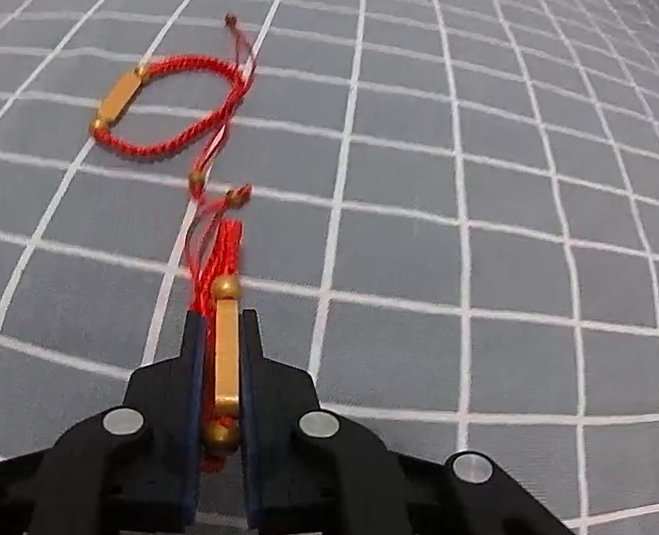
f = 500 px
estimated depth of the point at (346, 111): 20.9 centimetres
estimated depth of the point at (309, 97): 21.0 centimetres
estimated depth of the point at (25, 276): 14.0 centimetres
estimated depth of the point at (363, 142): 20.1 centimetres
